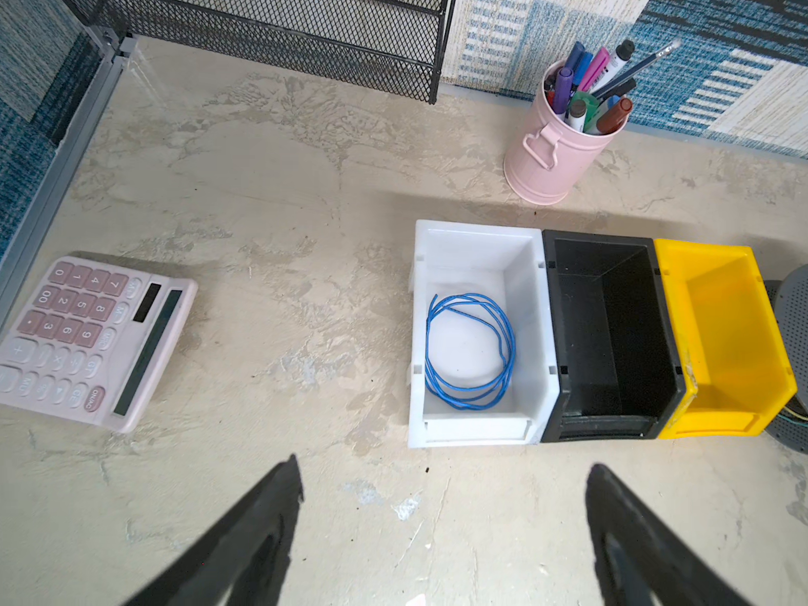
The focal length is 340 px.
What is the distance that the fingertips are from the black bin at pixel (621, 380), in cm? Reply in plain English. It measures 33.9 centimetres.
The pink calculator vs the white bin at pixel (487, 261), closer to tool tip? Reply in plain English. The answer is the white bin.
For the next grasp on the yellow bin at pixel (741, 382), shift left or shift right? Reply in plain English. Right, that's it.
